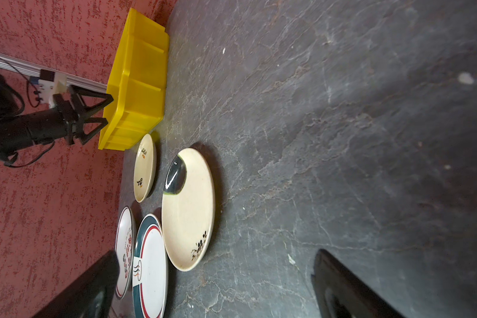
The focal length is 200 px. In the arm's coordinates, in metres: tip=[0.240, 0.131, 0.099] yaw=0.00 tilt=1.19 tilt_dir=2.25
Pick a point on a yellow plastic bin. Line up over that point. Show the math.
Yellow plastic bin: at (138, 76)
Where the gripper would land: (315, 249)
Gap right in the picture ~ -0.295 m
Gap up in the picture ~ 0.297 m
Picture right, in the arm's axes = (cos(yaw), sin(yaw)) = (cos(0.00), sin(0.00)) = (1.000, 0.000)
Picture up, in the arm's axes = (-sin(yaw), cos(yaw)) = (0.000, 1.000)
Move = gap right * picture right + gap up * picture up = -0.295 * (1.000, 0.000) + 0.297 * (0.000, 1.000) = (-0.295, 0.297) m
Goal = tip + move = (0.240, 0.131) + (-0.295, 0.297) = (-0.055, 0.428) m
Length of the move = sqrt((-0.295)**2 + 0.297**2) = 0.419 m
Lined up already (within 0.02 m)? 0.419 >= 0.02, so no
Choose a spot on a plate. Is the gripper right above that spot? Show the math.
Plate: at (187, 207)
Where the gripper would land: (315, 249)
Gap right in the picture ~ -0.189 m
Gap up in the picture ~ 0.039 m
Picture right, in the arm's axes = (cos(yaw), sin(yaw)) = (cos(0.00), sin(0.00)) = (1.000, 0.000)
Picture up, in the arm's axes = (-sin(yaw), cos(yaw)) = (0.000, 1.000)
Move = gap right * picture right + gap up * picture up = -0.189 * (1.000, 0.000) + 0.039 * (0.000, 1.000) = (-0.189, 0.039) m
Goal = tip + move = (0.240, 0.131) + (-0.189, 0.039) = (0.051, 0.170) m
Length of the move = sqrt((-0.189)**2 + 0.039**2) = 0.193 m
Lined up (within 0.02 m)? 0.193 >= 0.02, so no
